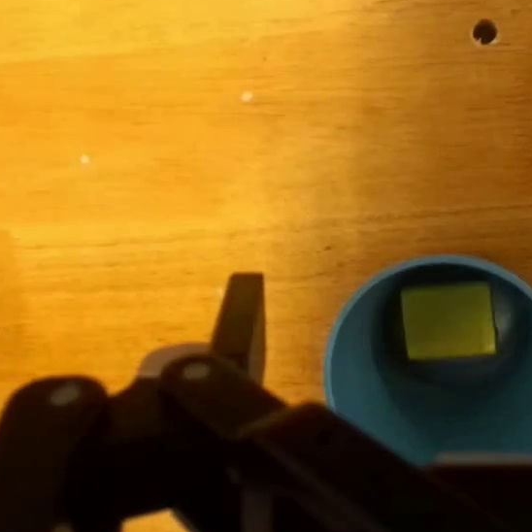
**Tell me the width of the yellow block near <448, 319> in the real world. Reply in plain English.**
To fit around the yellow block near <448, 319>, the fingers should spread 34 mm.

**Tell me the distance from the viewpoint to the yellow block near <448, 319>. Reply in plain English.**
The yellow block near <448, 319> lies at roughly 265 mm from the camera.

